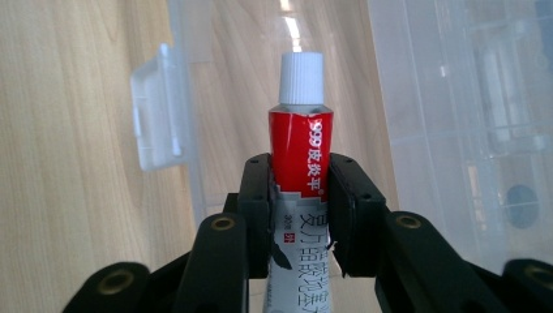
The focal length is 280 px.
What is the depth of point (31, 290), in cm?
21.4
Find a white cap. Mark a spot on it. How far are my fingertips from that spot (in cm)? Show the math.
Where the fingertips would meet: at (298, 173), depth ≈ 11.2 cm
White cap: at (301, 77), depth ≈ 8.9 cm
Forward = object depth - fingertip depth = 8.9 - 11.2 = -2.3 cm
Right of the fingertips ≈ -0.1 cm
Down from the fingertips ≈ -3.1 cm
Straight-line distance = sqrt(forward^2 + right^2 + down^2) = sqrt((-2.3)^2 + (-0.1)^2 + (-3.1)^2) = 3.9 cm
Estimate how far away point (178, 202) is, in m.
0.24
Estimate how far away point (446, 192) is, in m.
0.30
